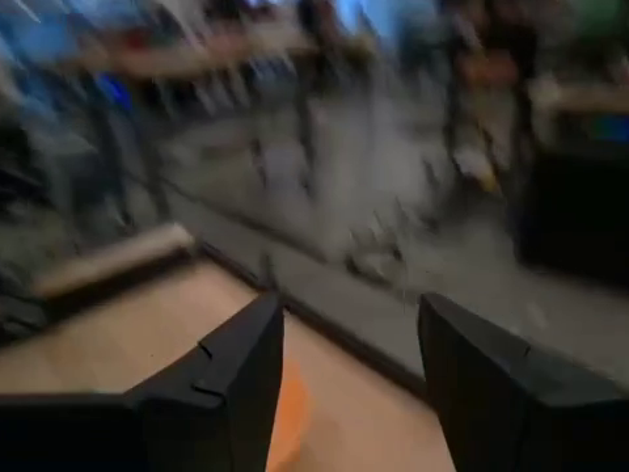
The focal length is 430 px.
(1) what is distance of the orange bowl located at (x=290, y=407) to the camera
Solution: 1.4 feet
(2) How far off is the orange bowl located at (x=290, y=407) from point (x=266, y=184)?
Solution: 8.1 feet
(3) What depth does the camera see point (x=447, y=211) at?
Solution: 7.8 feet
